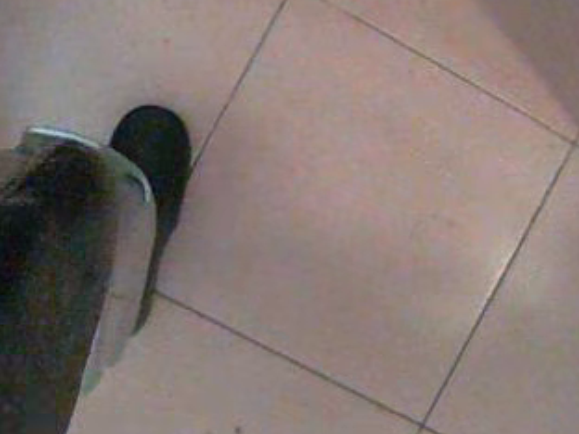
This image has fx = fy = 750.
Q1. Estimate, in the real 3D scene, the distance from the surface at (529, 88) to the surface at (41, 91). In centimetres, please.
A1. ~41.9 cm.

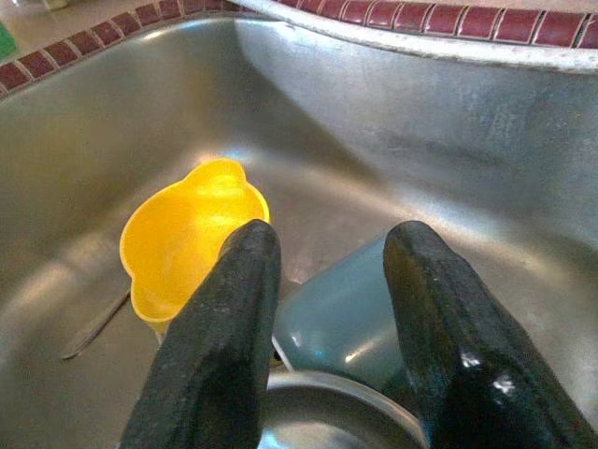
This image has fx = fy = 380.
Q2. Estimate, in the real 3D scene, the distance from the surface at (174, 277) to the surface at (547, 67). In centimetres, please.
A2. ~25.8 cm.

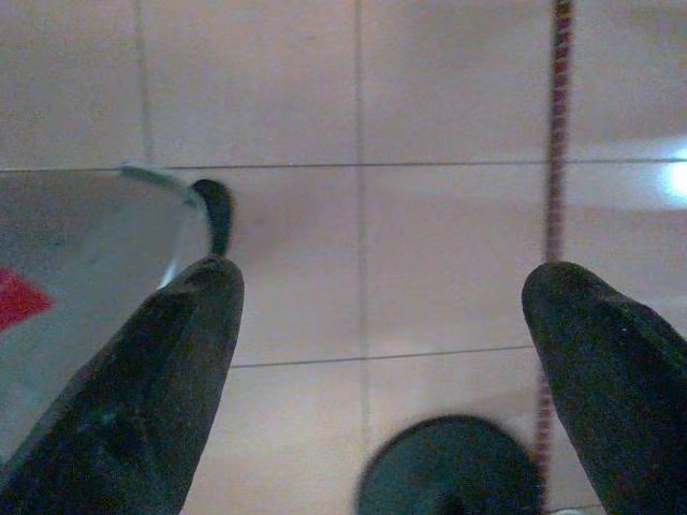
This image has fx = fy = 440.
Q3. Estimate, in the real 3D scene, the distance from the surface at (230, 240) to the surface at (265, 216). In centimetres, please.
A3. ~6.1 cm.

